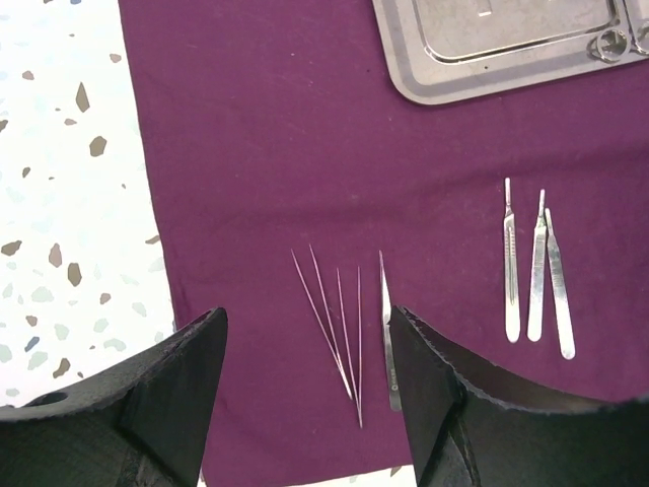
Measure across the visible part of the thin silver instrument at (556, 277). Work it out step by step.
True size: about 12.6 cm
Edges: (546, 208), (569, 358)
Size in pixels = sqrt((569 - 546)^2 + (358 - 208)^2) = 152 px
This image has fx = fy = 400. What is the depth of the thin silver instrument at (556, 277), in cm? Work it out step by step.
Distance from the camera = focal length * true size / size in pixels = 400 * 12.6 / 152 = 33.2 cm
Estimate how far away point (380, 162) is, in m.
0.332
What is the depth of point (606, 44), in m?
0.329
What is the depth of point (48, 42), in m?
0.343
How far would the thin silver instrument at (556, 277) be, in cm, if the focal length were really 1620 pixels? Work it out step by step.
Distance from the camera = focal length * true size / size in pixels = 1620 * 12.6 / 152 = 134.3 cm
